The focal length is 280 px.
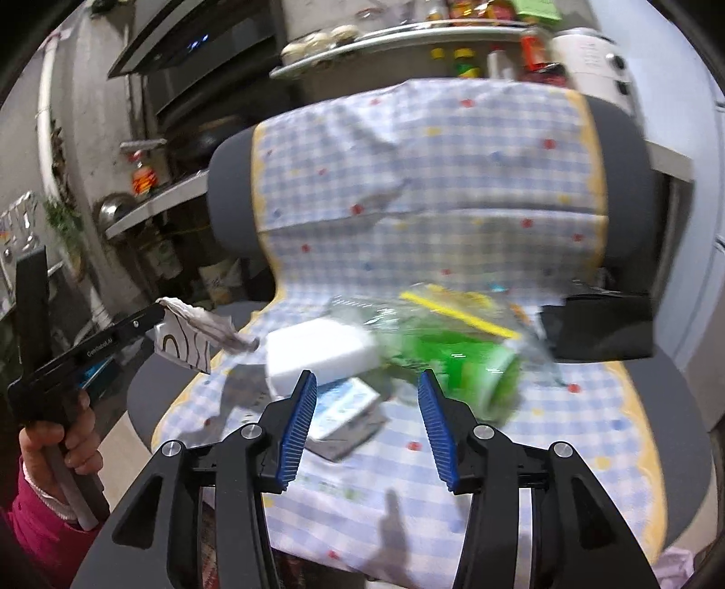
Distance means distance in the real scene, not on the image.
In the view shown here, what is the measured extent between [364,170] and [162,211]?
76.0cm

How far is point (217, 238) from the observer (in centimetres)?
53.4

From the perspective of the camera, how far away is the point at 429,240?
38.8 centimetres

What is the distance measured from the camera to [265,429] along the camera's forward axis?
2.96 inches

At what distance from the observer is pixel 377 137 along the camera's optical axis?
0.356 metres

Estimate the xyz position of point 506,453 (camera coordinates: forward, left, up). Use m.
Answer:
(0.063, -0.039, -0.040)

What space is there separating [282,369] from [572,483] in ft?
0.703

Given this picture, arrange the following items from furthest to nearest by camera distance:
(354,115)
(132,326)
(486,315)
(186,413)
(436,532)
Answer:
(354,115), (186,413), (486,315), (132,326), (436,532)

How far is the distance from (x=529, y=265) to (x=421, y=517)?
0.355 meters

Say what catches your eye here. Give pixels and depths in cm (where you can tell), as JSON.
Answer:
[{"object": "white rectangular foam block", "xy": [317, 354], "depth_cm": 23.5}, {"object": "green cylindrical can", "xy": [458, 363], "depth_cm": 22.5}, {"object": "yellow strip", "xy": [453, 313], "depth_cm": 23.0}, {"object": "small blue-and-white printed packet", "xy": [345, 408], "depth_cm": 22.6}, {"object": "pink sleeve", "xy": [45, 538]}, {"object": "office chair", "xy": [236, 181], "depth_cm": 47.2}]

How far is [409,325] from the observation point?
0.906ft

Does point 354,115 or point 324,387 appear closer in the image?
point 324,387

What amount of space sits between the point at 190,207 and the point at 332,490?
4.991ft

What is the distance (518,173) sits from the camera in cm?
30.3

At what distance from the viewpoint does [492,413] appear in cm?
21.7

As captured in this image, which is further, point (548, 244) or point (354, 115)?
point (354, 115)

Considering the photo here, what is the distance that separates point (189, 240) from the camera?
1.265 meters

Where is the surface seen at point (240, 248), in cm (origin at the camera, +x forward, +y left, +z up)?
(53.1, 26.0, 12.4)
